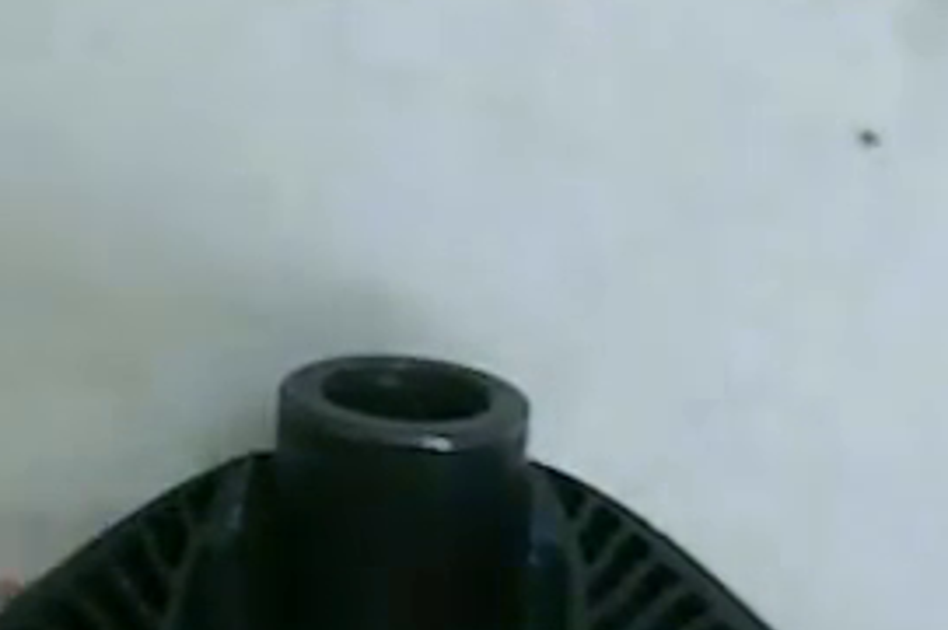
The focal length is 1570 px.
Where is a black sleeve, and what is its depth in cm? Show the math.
Position in the image: (390, 621)
Opposite edges: (263, 610), (529, 624)
Size in the image = √((529 - 263)² + (624 - 610)²) = 266 px
True size ≈ 2.1 cm
Depth = focal length · true size / size in the image = 1570 · 2.1 / 266 = 12.4 cm
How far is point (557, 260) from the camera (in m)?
0.147
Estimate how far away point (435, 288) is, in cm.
14.7
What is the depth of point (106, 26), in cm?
14.0
